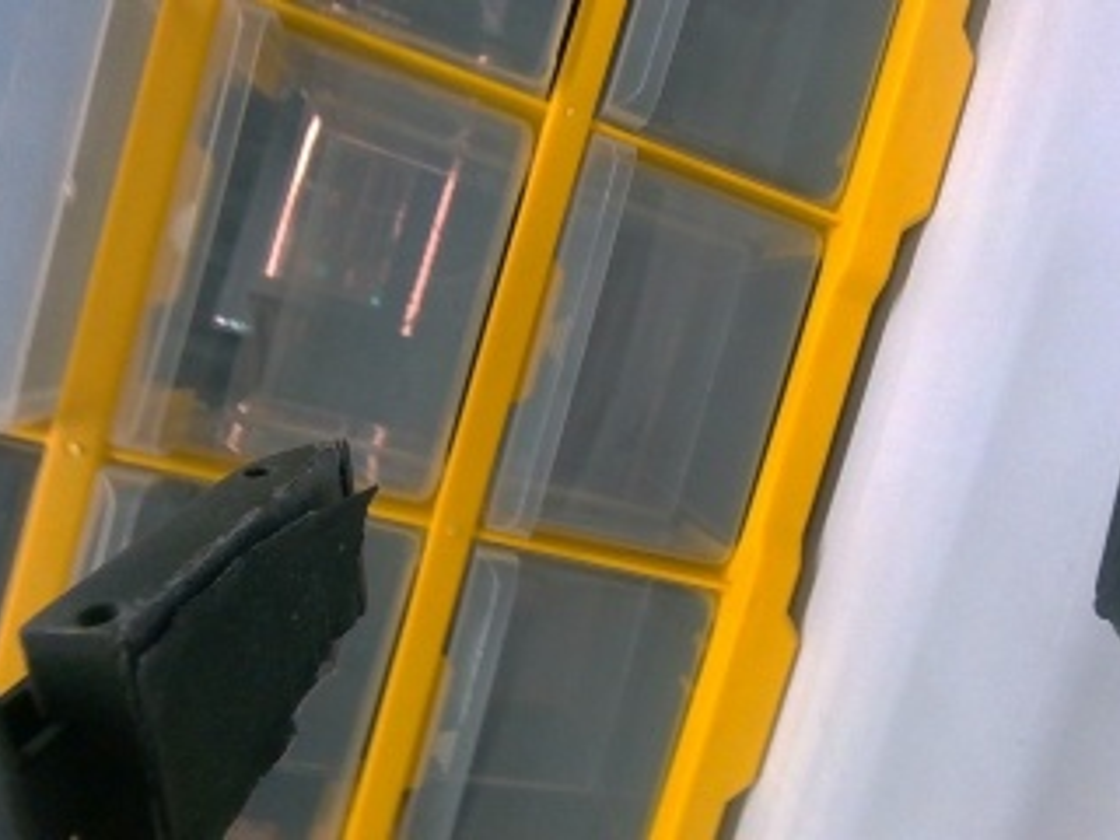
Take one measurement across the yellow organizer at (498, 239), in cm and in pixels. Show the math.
True size ≈ 20.7 cm
Opposite edges: (98, 255), (821, 475)
Size in the image = √((821 - 98)² + (475 - 255)²) = 756 px
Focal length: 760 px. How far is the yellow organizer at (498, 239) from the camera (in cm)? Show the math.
Distance = focal length · true size / size in the image = 760 · 20.7 / 756 = 20.8 cm
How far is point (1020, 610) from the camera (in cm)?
16.7
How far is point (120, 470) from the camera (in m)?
0.19
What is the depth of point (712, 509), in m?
0.25
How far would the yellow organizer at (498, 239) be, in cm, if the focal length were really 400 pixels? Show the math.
Distance = focal length · true size / size in the image = 400 · 20.7 / 756 = 11.0 cm
